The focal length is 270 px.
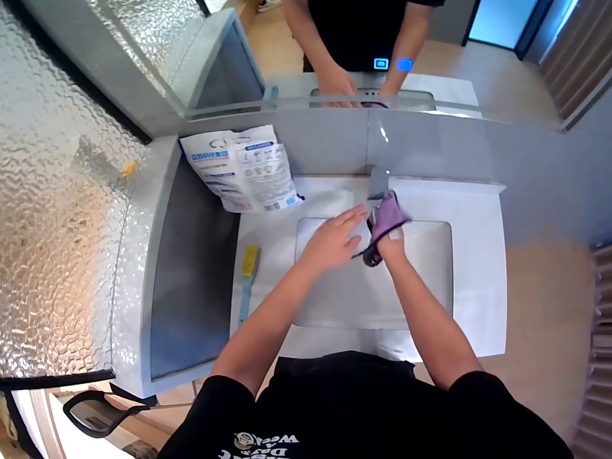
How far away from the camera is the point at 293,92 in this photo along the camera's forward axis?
3.167 feet

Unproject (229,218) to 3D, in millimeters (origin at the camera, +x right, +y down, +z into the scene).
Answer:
(-259, -35, 897)

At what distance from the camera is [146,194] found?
0.579m

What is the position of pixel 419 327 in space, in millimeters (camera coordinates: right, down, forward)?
(194, 171, 423)

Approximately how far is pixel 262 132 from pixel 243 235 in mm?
347

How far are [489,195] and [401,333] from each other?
0.484 m

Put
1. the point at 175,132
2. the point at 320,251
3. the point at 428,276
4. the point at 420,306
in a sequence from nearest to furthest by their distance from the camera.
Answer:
the point at 420,306 → the point at 320,251 → the point at 175,132 → the point at 428,276

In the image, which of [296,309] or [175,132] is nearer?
[296,309]

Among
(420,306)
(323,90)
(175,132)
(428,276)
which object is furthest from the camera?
(428,276)

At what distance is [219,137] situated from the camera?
0.570 m

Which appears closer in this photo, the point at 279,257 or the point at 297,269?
the point at 297,269

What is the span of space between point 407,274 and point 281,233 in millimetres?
393

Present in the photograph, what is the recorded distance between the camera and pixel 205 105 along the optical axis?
704mm

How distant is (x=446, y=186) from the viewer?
709 millimetres

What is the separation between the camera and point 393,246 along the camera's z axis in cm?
54.2

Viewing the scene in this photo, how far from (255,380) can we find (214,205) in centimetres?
60.3

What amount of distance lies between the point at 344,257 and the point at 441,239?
37.1 cm

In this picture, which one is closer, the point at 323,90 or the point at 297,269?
the point at 297,269

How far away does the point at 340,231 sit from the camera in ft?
1.729

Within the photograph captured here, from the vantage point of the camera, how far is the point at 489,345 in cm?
56.9

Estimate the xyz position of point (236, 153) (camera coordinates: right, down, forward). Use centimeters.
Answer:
(-16.0, -17.0, 59.1)

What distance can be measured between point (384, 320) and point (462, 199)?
0.421m

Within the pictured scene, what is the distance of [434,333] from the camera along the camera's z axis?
386 millimetres
